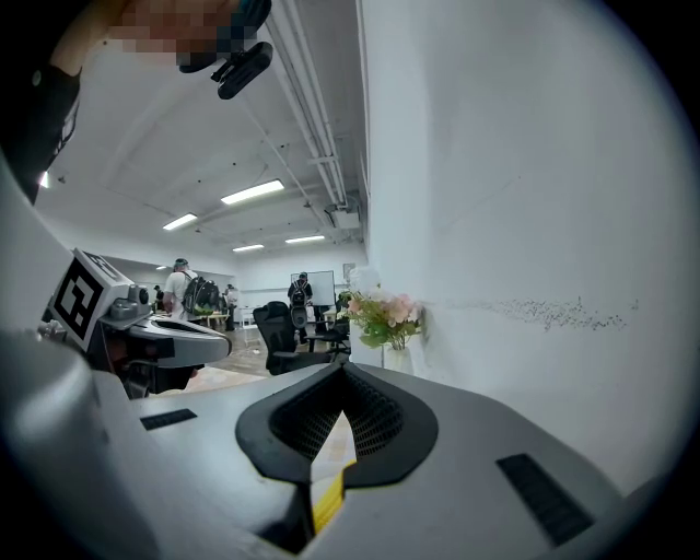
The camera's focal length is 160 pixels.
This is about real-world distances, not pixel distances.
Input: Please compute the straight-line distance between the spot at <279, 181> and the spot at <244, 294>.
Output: around 3.81m
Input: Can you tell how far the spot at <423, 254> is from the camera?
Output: around 0.32m
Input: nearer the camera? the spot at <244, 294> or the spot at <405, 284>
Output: the spot at <405, 284>
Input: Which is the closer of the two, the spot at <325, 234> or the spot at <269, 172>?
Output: the spot at <269, 172>
